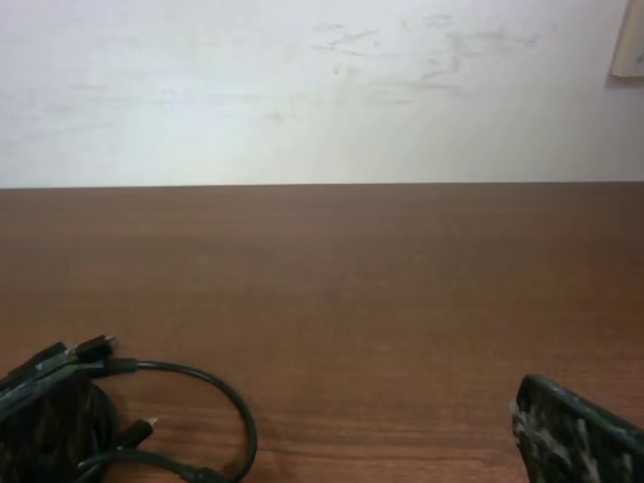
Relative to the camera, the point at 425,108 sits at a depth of 23 in.
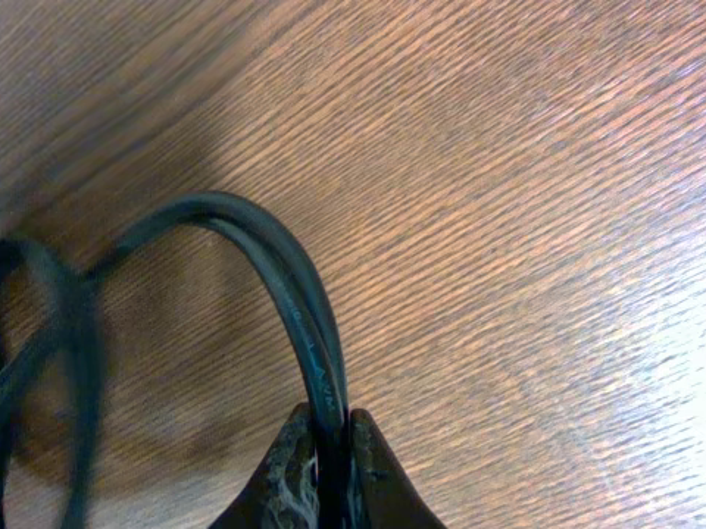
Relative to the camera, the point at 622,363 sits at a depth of 5 in.
